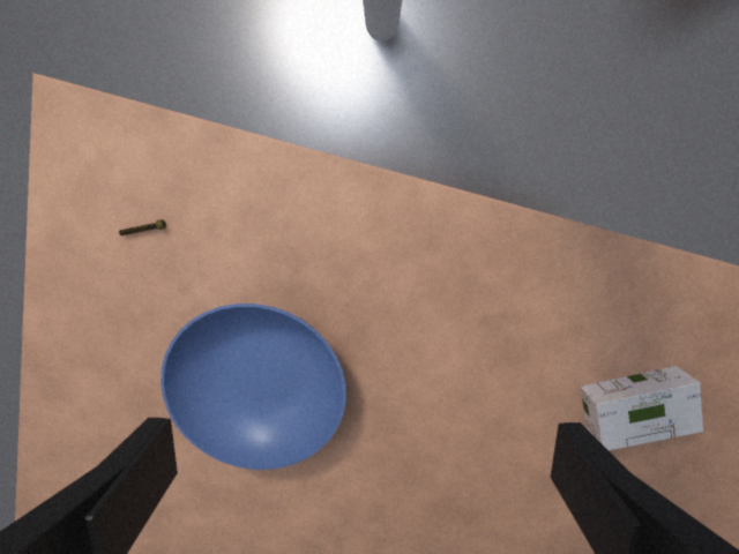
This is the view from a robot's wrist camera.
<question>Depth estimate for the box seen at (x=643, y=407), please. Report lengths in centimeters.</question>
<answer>Looks like 39.1 cm.</answer>
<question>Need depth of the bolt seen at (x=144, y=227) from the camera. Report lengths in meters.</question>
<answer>Looks like 0.386 m.</answer>
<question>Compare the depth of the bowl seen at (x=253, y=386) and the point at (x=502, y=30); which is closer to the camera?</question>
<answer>The bowl seen at (x=253, y=386), by the look of it.</answer>
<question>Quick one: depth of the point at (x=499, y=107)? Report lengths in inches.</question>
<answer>It's about 43.9 in away.</answer>
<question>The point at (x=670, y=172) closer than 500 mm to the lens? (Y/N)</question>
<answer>N</answer>
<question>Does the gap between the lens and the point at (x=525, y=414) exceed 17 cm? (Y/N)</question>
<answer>Y</answer>
